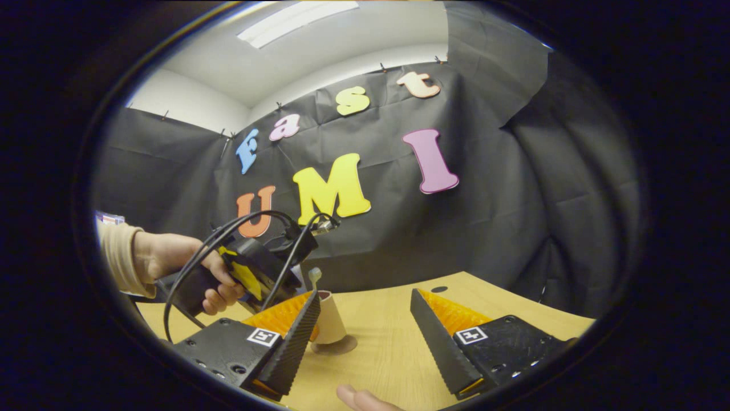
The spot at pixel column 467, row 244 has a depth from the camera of 58.8 cm.
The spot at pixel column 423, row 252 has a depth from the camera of 64.2 cm.
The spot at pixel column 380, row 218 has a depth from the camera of 70.8 cm.
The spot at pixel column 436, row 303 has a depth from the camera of 11.0 cm.
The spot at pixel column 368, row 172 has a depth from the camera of 77.2 cm.
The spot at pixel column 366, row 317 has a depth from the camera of 41.6 cm.
